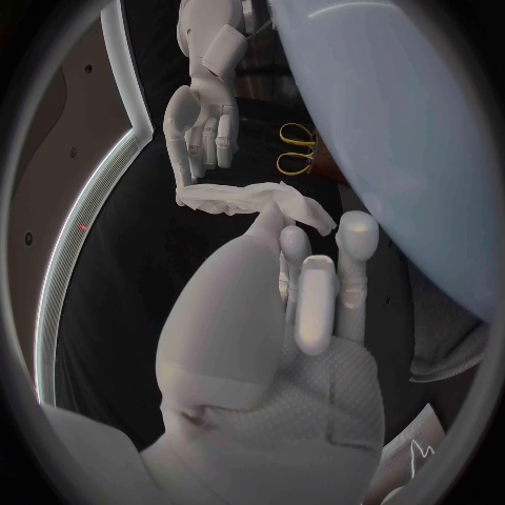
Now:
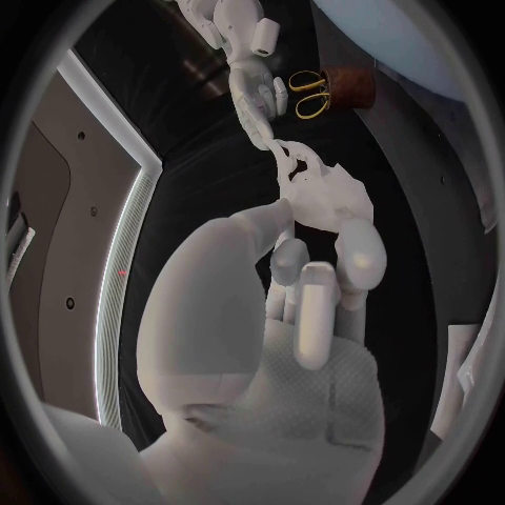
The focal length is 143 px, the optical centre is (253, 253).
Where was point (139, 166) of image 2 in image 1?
[130, 125]
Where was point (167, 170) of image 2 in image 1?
[156, 142]
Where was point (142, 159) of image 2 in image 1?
[136, 119]
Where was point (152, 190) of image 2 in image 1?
[134, 155]
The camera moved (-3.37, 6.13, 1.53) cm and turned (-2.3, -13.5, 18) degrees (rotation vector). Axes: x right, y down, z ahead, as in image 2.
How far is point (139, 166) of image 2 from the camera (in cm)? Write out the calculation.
Same point in image 1: (130, 125)
Lens distortion: too large to triangulate
Depth ~ 92.1 cm
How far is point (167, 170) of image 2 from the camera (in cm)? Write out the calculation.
Same point in image 1: (156, 142)
Lens distortion: too large to triangulate
Depth ~ 105.1 cm
